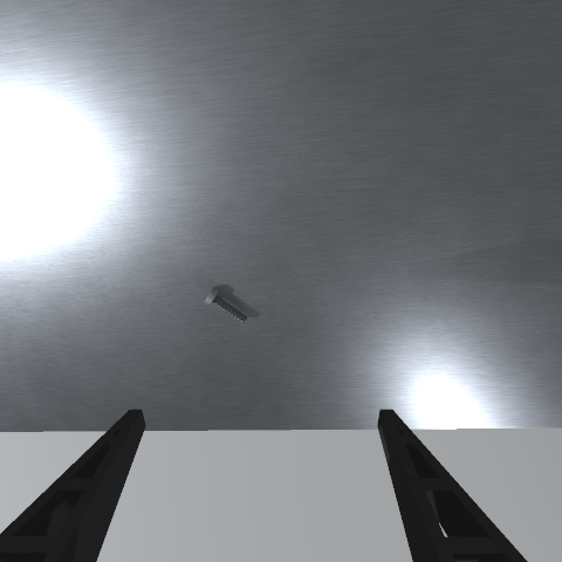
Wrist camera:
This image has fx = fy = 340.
In the tool frame, point (285, 507) is offset from the fingertips by 1 cm right, 24 cm down and 11 cm forward.
Lining up the fingers on point (139, 515) means moving them 14 cm left and 28 cm down.
The arm's lateral step to align the jaws with the bolt is 3 cm left.
Seen from the camera, the bolt lies at a depth of 22 cm.
